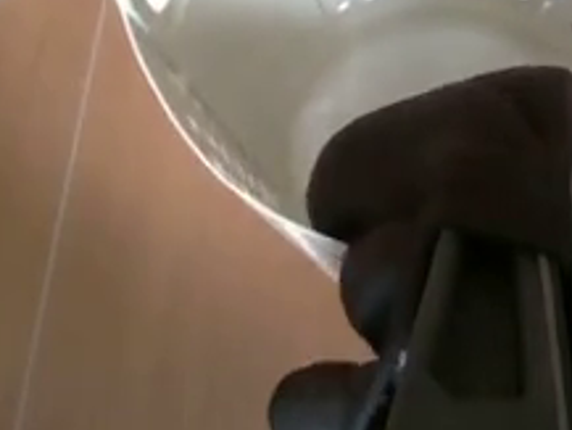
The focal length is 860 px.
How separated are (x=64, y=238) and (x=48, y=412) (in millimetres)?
160

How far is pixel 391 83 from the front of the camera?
2.796 ft

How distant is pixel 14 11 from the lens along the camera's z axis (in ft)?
3.18

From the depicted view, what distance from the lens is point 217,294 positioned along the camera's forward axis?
2.786 feet

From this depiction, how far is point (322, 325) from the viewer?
82.5 cm

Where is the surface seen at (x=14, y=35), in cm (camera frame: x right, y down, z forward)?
(-27.1, -18.6, 96.0)

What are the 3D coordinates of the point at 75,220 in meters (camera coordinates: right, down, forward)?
(-0.193, 0.004, 0.891)

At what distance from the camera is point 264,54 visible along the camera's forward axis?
0.75m

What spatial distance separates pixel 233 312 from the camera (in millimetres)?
843

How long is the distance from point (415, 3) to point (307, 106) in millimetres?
147

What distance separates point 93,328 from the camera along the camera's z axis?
858mm

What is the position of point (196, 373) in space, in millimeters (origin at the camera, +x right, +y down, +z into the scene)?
(-75, 144, 831)

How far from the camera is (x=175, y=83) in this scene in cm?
58.8

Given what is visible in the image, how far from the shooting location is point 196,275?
2.813ft
